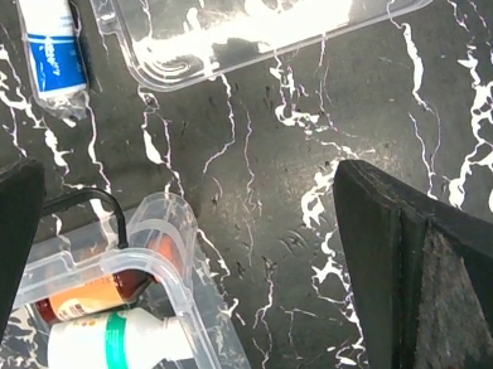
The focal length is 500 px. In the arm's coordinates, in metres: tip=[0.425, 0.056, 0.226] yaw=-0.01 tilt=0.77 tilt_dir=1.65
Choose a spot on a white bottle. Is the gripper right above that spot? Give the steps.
White bottle: at (122, 343)
Where the gripper would land: (220, 101)
Offset right in the image ≈ -0.064 m
Offset up in the image ≈ -0.163 m
Image right, in the arm's axes = (cos(yaw), sin(yaw)) = (cos(-0.01), sin(-0.01)) = (1.000, -0.010)
Image up, in the arm's axes = (-sin(yaw), cos(yaw)) = (0.010, 1.000)
Move = offset right × image right + offset up × image up = -0.064 × (1.000, -0.010) + (-0.163) × (0.010, 1.000) = (-0.066, -0.162) m
Goal = tip + move = (0.425, 0.056) + (-0.066, -0.162) = (0.359, -0.106) m
Distance to move = √((-0.066)² + (-0.162)²) = 0.175 m
Lined up (within 0.02 m)? 0.175 ≥ 0.02, so no
